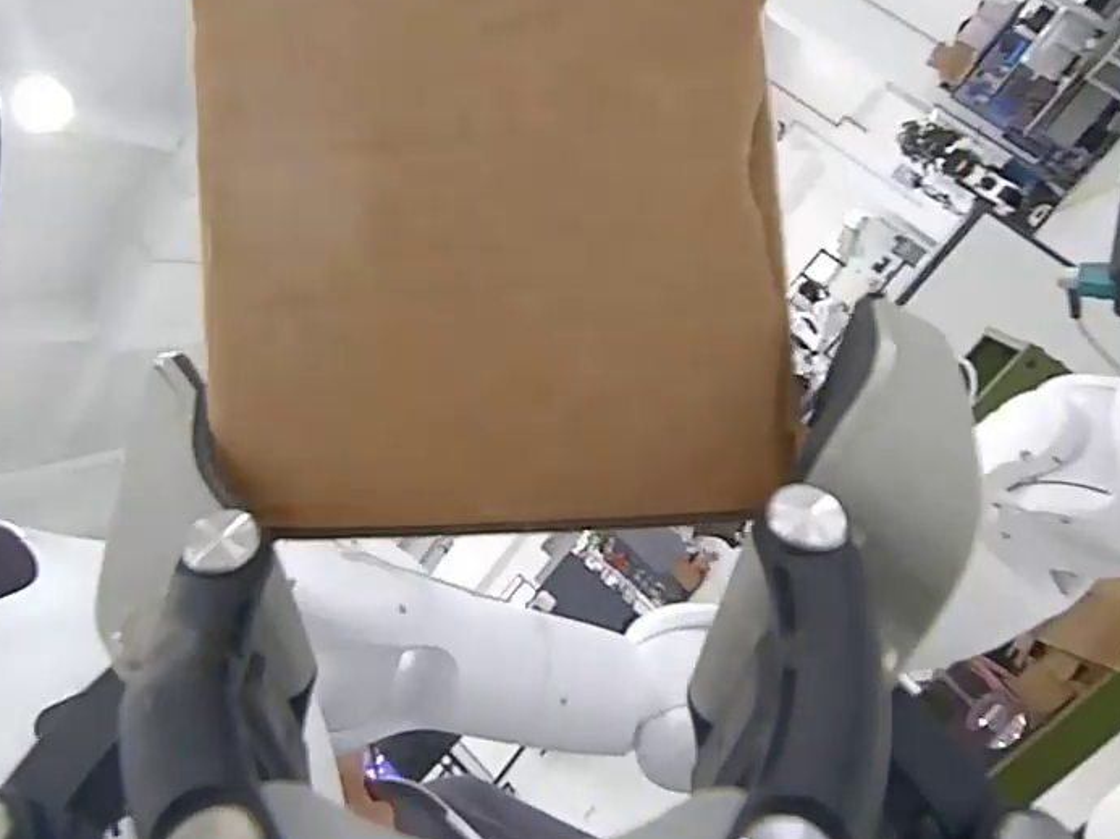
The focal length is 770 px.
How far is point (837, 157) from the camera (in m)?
6.452
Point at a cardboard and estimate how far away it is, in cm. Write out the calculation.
Location: (496, 283)
Endpoints: (203, 249), (777, 211)
Size in the image = sqrt((777 - 203)^2 + (249 - 211)^2) = 575 px
Physical size: about 7.8 cm
Depth = focal length * physical size / size in the image = 770 * 7.8 / 575 = 10.4 cm
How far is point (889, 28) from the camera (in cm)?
570.9
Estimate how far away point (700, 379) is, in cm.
10.2
